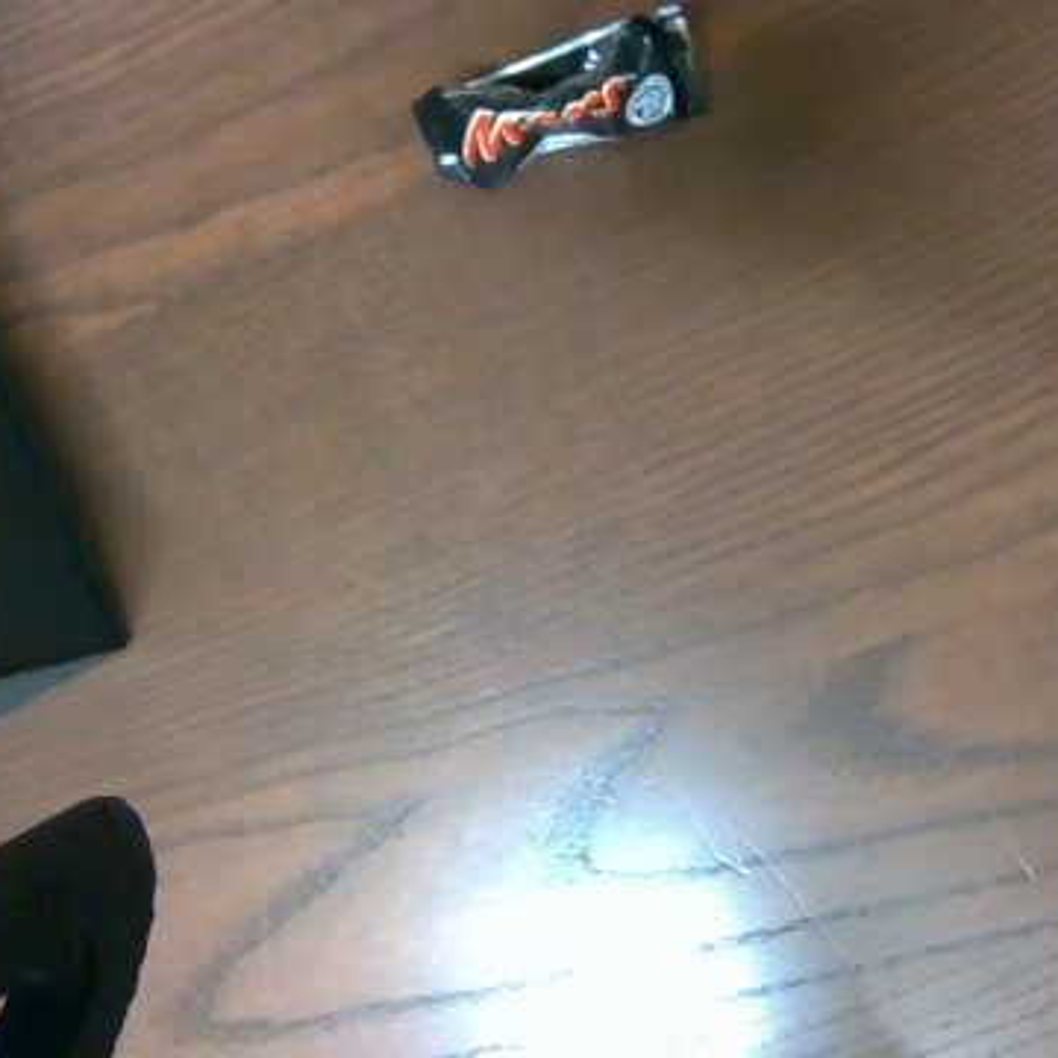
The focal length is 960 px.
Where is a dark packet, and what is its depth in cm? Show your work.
Pixel: (609, 86)
Opposite edges: (430, 149), (693, 56)
Apparent size = √((693 − 430)² + (149 − 56)²) = 279 px
True size ≈ 8.1 cm
Depth = focal length × true size / apparent size = 960 × 8.1 / 279 = 27.9 cm
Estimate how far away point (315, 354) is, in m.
0.305
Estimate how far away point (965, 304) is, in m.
0.276
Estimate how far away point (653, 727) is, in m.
0.291
